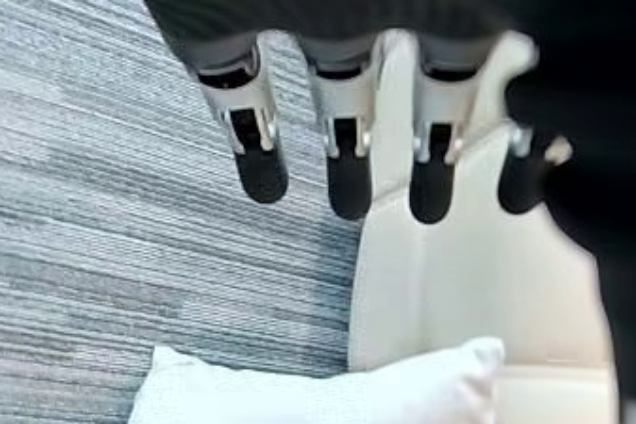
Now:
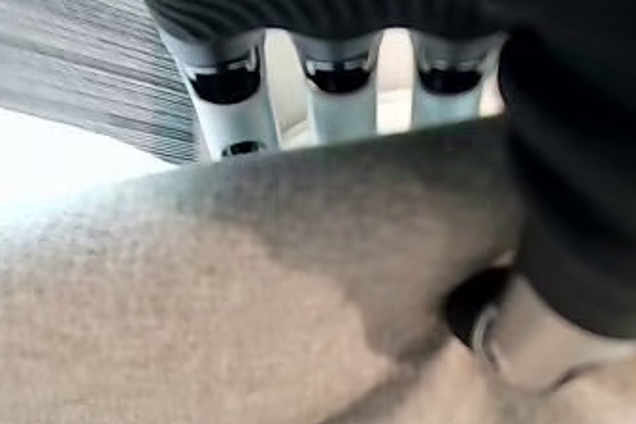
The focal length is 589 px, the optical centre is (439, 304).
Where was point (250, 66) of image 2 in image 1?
on the gripper
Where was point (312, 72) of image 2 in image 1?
on the gripper
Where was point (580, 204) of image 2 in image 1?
on the gripper
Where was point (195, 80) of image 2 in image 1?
on the gripper
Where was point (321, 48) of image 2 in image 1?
on the gripper
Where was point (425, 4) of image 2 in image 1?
on the gripper
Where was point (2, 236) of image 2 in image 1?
out of view
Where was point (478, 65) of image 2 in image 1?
on the gripper
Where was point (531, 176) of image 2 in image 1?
on the gripper
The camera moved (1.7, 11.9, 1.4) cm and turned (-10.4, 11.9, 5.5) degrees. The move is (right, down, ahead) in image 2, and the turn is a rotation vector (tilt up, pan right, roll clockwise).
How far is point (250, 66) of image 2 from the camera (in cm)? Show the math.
Match in image 1: it moves with the camera, so can't triangulate
Estimated depth ≈ 11.0 cm
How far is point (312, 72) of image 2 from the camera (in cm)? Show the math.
Match in image 1: it moves with the camera, so can't triangulate
Estimated depth ≈ 11.9 cm
